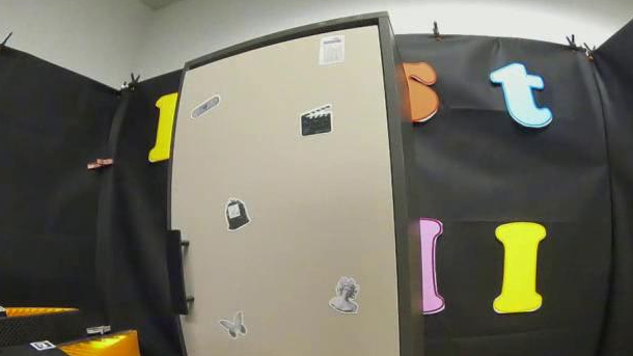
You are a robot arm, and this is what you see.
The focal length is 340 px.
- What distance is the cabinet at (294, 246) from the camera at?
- The camera is 35.7 cm from the cabinet at (294, 246).
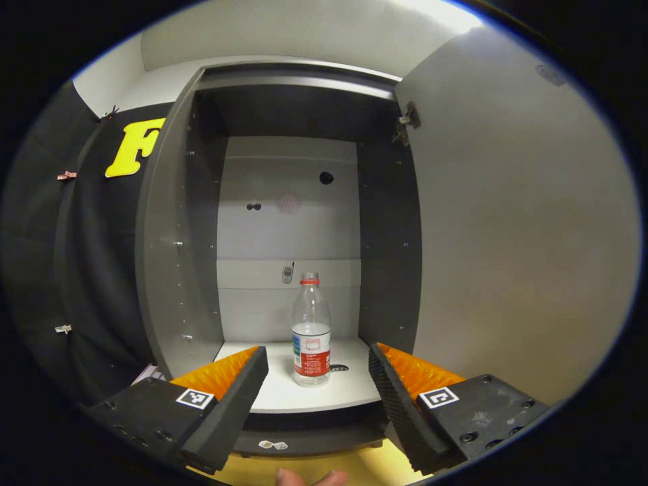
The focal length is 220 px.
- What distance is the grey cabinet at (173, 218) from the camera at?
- The camera is 25.1 cm from the grey cabinet at (173, 218).
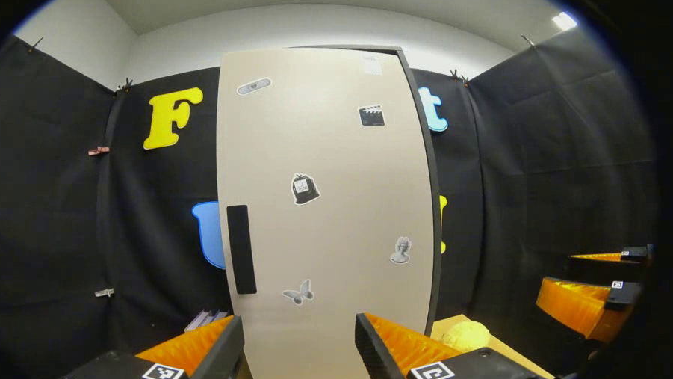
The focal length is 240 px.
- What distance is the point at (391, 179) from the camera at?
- The camera is 40.7 cm from the point at (391, 179).
